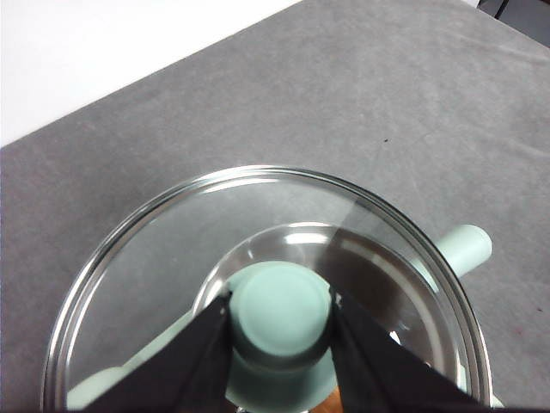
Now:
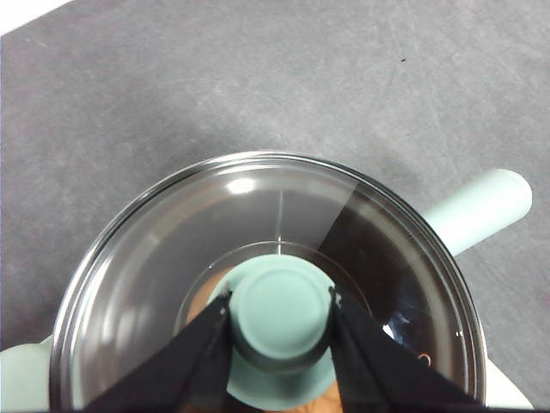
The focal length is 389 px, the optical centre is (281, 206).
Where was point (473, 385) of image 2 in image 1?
moved
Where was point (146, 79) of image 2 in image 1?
[180, 156]
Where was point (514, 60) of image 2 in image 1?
[473, 140]
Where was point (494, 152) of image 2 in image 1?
[463, 213]
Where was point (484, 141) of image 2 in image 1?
[455, 204]
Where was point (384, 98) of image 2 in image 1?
[373, 170]
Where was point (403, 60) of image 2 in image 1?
[386, 140]
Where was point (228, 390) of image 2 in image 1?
moved
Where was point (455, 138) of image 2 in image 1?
[432, 201]
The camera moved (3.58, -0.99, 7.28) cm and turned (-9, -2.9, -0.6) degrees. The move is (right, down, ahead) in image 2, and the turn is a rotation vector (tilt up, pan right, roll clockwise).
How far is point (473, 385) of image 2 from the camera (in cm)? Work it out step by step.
In image 1: it moved, so can't triangulate
Depth by eye: about 14.9 cm
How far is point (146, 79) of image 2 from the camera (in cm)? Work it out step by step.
In image 1: (180, 156)
Lens distortion: small
Without the rotation = (180, 156) rotated by (9, 2.9, 0.6) degrees = (199, 92)
Shift in x = 199 - 146 = 53 px
Pixels from centre = 199 - 281 = -82 px
Depth = (focal length * move right - pixels from centre * move ahead) / shift = (389 * 3.58 - (-82) * 7.28) / 53 = (1392.62 - (-596.96)) / 53 = 1989.58 / 53 = 37.5 cm
